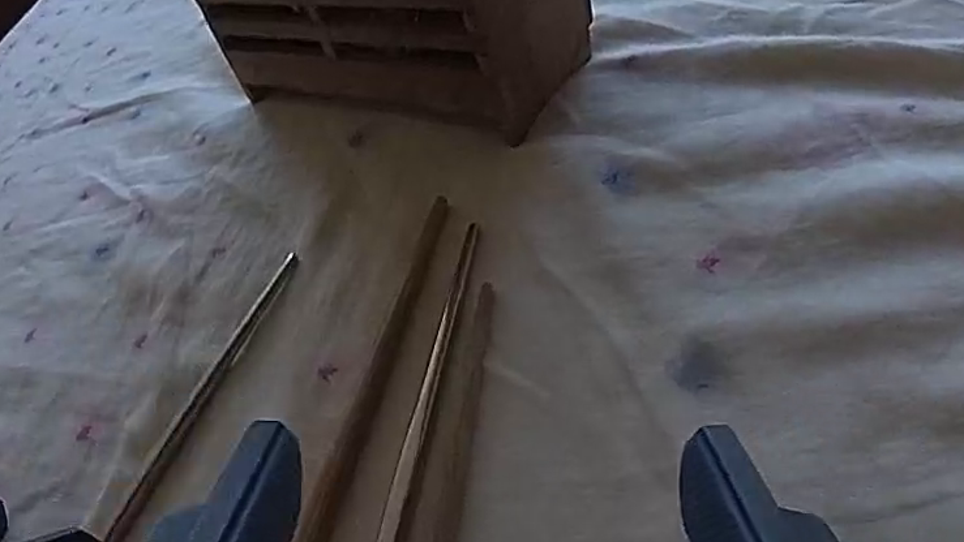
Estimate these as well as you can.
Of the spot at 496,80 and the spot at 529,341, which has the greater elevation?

The spot at 496,80

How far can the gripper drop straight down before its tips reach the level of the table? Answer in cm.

4.5 centimeters

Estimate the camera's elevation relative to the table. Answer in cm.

15.7 centimeters

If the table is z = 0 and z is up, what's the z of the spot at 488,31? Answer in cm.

3.9 centimeters

